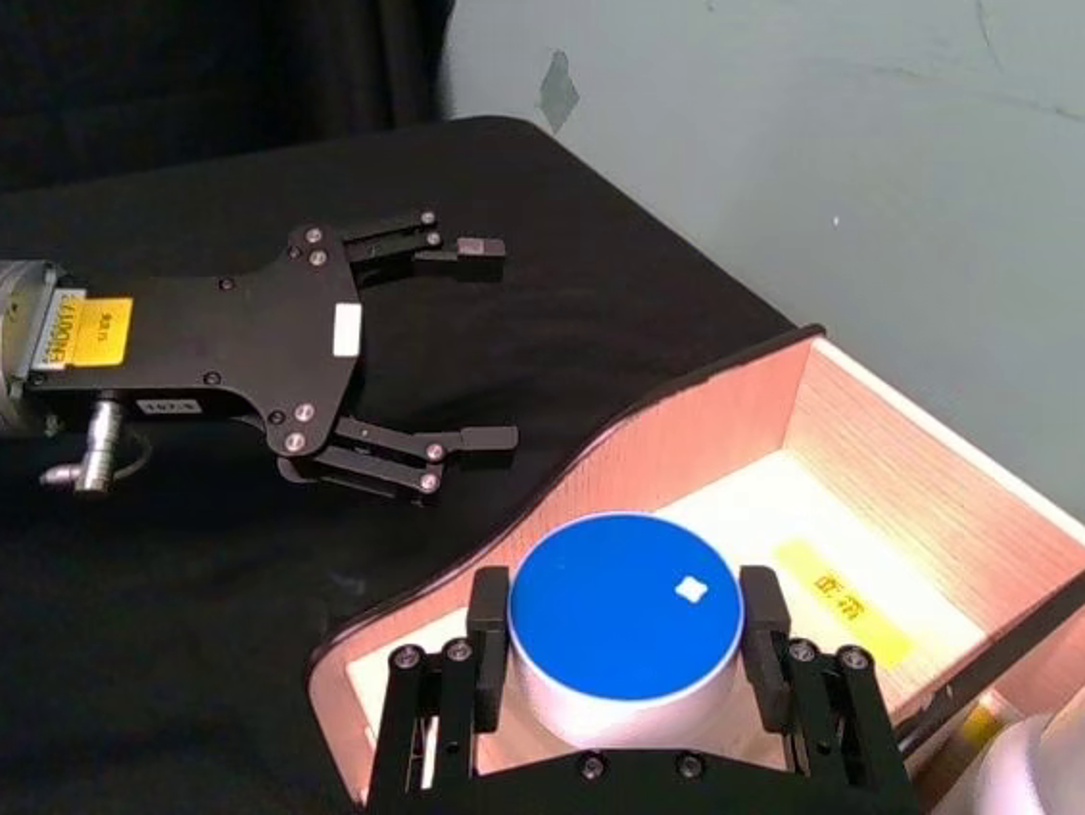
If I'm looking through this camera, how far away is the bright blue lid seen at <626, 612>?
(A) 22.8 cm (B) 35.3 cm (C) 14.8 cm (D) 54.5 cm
C
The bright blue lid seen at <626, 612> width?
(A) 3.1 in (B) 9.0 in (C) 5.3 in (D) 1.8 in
D
